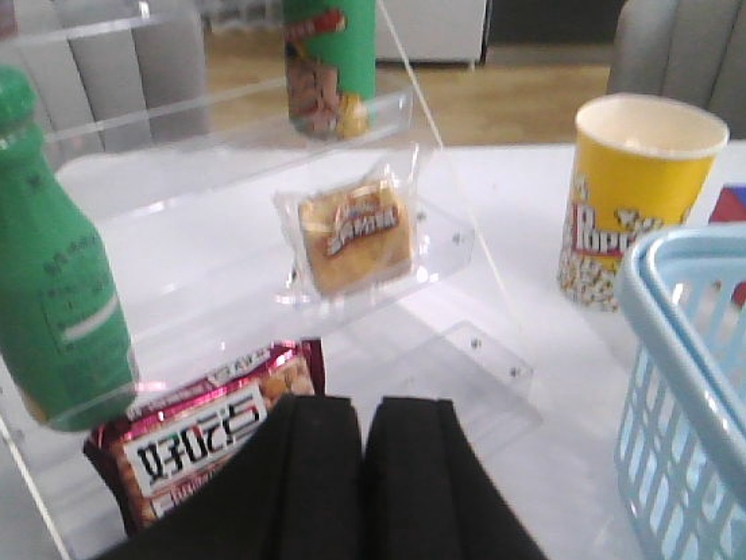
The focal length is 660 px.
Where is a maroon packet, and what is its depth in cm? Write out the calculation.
Location: (159, 451)
Endpoints: (108, 485), (322, 357)
Apparent size = √((322 − 108)² + (485 − 357)²) = 249 px
Real size ≈ 14.0 cm
Distance from the camera = focal length × real size / apparent size = 660 × 14.0 / 249 = 37.1 cm
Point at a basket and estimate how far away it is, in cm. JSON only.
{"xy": [733, 529], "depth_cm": 31.9}
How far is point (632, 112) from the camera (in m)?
0.587
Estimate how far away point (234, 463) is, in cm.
9.1
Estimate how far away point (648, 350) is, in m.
0.344
